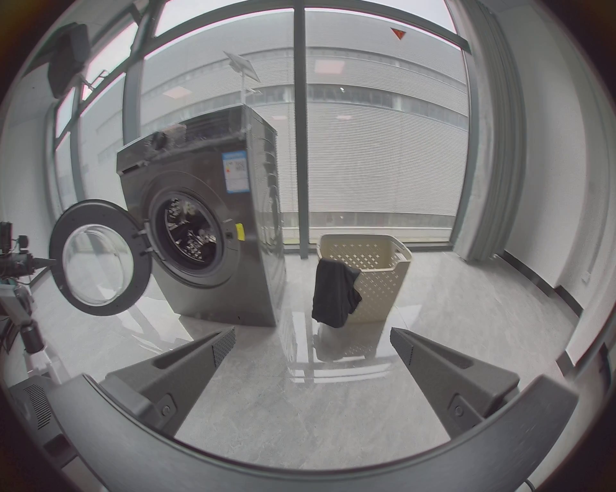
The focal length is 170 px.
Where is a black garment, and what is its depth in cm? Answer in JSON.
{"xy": [337, 299], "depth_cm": 57.5}
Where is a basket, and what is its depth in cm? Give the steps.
Pixel: (381, 258)
Edge pixels: (364, 234), (364, 322)
Apparent span = 322 - 234 = 88 px
Actual span ≈ 42.3 cm
Depth = focal length * actual span / apparent span = 170 * 42.3 / 88 = 81.7 cm
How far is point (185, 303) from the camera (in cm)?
66.9
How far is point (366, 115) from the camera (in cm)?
95.6
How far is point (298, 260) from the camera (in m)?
1.256
